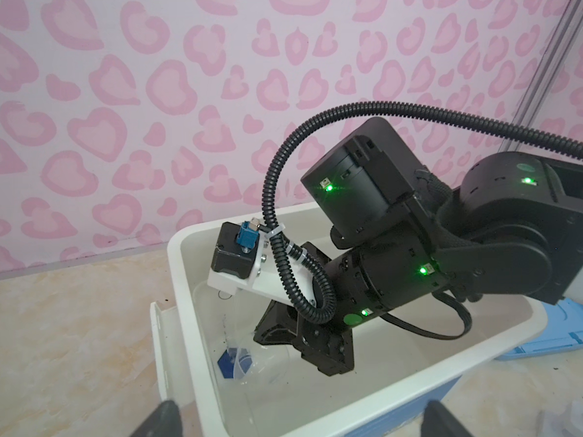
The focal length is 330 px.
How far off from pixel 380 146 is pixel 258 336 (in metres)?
0.222

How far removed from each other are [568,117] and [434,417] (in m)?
0.906

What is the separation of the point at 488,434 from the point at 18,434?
1.737 ft

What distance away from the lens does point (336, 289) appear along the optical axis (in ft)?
0.859

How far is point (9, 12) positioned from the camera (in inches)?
15.30

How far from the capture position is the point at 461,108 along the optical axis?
2.377 feet

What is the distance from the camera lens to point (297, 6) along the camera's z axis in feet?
1.643

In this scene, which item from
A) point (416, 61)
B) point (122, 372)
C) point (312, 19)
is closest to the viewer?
point (122, 372)

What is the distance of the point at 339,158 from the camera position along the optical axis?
21.6 centimetres

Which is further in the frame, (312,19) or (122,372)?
(312,19)

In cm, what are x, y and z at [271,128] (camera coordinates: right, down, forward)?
(-3.5, -14.8, 58.4)

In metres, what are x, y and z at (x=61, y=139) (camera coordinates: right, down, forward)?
(-0.324, -0.104, 0.472)

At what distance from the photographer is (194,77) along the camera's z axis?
0.497 metres

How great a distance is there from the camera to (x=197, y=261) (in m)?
0.369

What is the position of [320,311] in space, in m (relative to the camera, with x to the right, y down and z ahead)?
(0.021, 0.065, 0.240)

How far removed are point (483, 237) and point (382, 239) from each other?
0.073 m

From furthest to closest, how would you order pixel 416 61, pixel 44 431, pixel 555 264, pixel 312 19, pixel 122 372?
pixel 416 61, pixel 312 19, pixel 122 372, pixel 44 431, pixel 555 264

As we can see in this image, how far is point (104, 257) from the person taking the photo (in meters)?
0.570

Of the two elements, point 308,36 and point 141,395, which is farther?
point 308,36

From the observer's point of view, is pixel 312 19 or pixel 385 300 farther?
pixel 312 19

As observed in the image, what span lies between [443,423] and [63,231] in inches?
24.33

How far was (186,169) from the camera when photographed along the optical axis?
56.4 cm

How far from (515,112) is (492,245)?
80.5 cm
